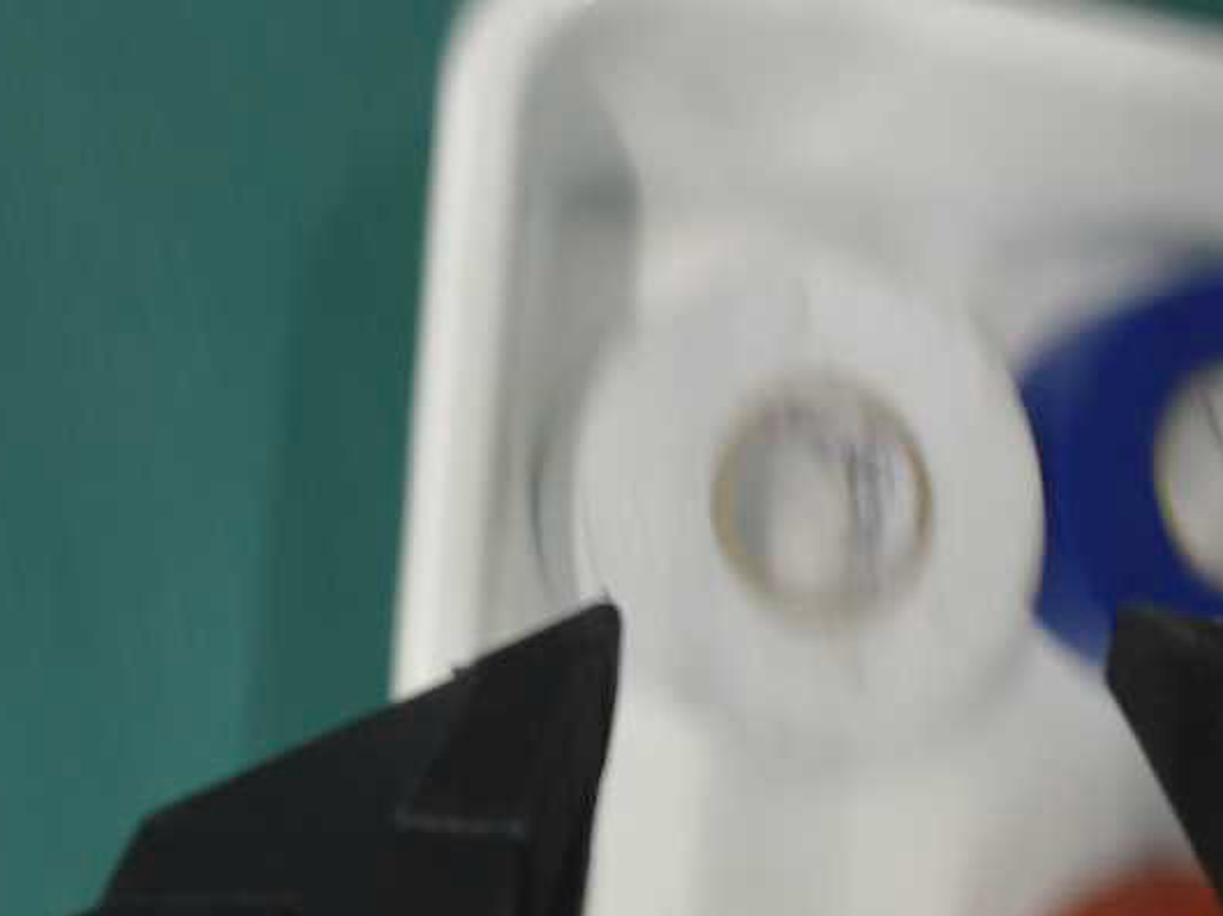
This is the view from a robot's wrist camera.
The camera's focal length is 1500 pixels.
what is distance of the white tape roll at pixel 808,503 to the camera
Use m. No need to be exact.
The z-distance from the camera to the white tape roll at pixel 808,503 is 0.23 meters.
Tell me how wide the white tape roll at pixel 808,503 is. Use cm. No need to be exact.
Edge to edge, the white tape roll at pixel 808,503 spans 8 centimeters.
